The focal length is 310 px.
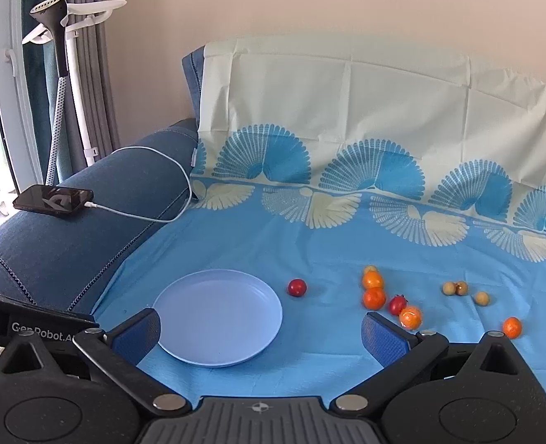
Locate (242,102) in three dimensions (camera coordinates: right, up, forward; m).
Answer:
(-0.077, 0.315, 0.772)

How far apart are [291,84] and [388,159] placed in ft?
1.01

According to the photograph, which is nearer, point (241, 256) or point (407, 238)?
point (241, 256)

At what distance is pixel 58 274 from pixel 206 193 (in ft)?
1.58

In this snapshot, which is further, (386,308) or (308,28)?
(308,28)

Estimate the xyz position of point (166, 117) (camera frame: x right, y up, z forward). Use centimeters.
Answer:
(-38.6, 38.9, 104.5)

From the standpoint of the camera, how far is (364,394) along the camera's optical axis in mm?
60

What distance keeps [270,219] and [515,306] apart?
1.864 feet

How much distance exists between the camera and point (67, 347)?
0.08m

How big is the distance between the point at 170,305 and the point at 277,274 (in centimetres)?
19.6

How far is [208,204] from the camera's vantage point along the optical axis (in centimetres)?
78.1

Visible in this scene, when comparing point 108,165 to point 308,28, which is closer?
point 108,165

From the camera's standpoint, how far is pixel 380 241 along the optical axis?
63.8 cm

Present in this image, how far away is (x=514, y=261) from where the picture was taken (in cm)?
55.6

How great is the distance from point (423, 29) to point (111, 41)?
3.529 feet

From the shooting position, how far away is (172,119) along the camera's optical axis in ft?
3.43

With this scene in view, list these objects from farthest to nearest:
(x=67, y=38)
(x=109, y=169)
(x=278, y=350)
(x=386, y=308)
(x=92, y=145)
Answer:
(x=92, y=145) → (x=67, y=38) → (x=109, y=169) → (x=386, y=308) → (x=278, y=350)

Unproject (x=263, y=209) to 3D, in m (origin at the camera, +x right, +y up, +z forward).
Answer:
(-0.024, 0.031, 0.755)

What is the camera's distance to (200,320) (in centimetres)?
44.6

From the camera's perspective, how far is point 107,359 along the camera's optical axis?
2.68 inches

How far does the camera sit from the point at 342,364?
1.240ft

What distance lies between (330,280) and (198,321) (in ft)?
0.79

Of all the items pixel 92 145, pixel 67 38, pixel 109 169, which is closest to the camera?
pixel 109 169
